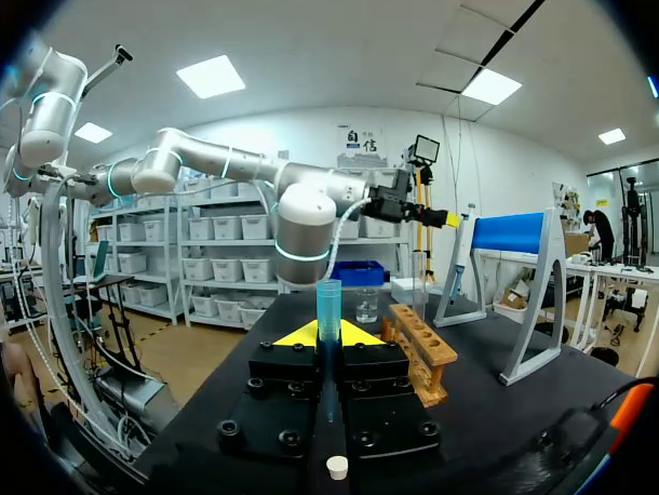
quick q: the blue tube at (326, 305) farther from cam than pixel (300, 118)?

No

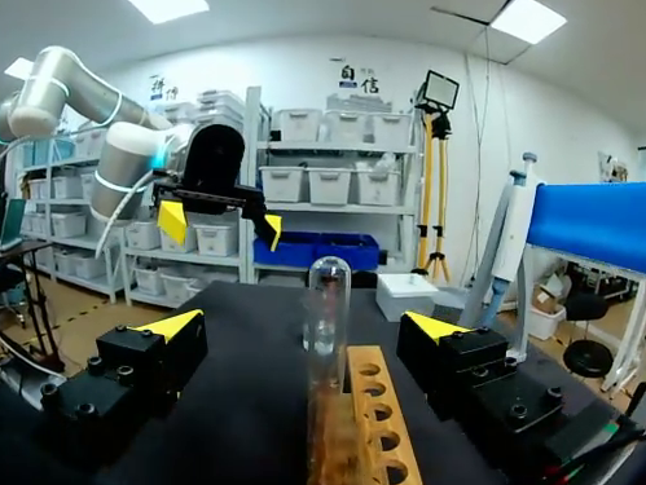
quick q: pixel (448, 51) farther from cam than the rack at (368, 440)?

Yes

